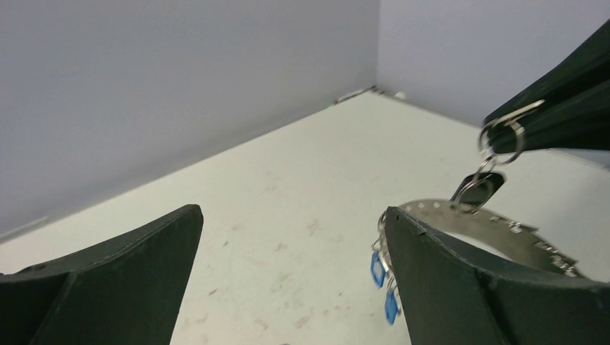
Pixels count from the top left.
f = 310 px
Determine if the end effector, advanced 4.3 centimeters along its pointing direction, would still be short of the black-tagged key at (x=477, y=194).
no
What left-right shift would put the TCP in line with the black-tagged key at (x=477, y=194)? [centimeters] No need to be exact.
Maybe 11 centimeters to the right.
